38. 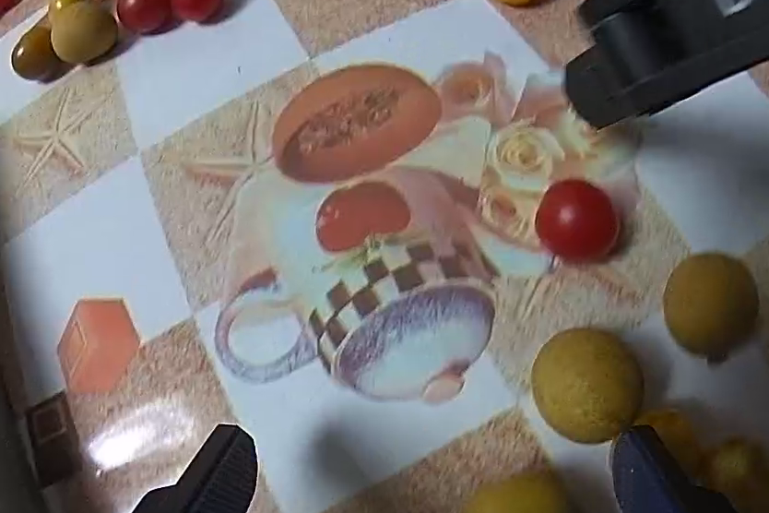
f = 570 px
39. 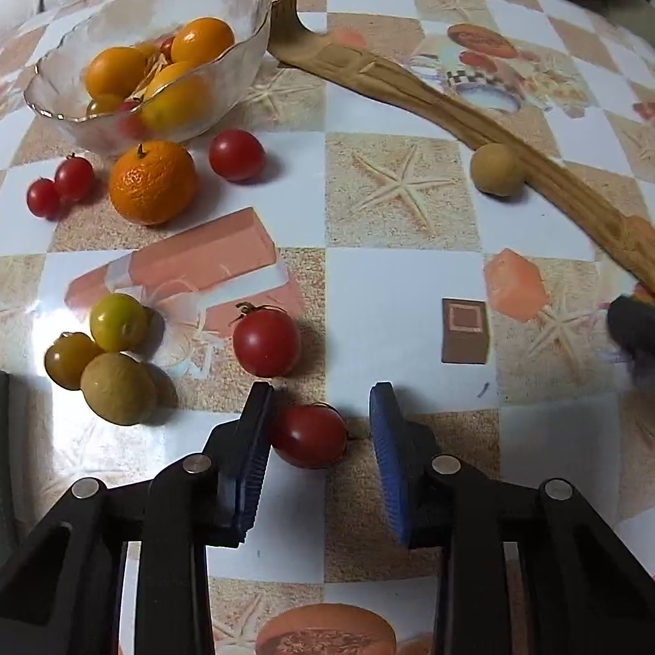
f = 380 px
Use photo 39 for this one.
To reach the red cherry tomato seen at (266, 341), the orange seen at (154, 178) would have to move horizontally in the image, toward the right.
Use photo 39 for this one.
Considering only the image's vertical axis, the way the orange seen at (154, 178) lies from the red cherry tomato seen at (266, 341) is up.
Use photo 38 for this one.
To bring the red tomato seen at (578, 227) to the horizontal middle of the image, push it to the left.
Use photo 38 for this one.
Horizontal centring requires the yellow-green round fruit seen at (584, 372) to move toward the left.
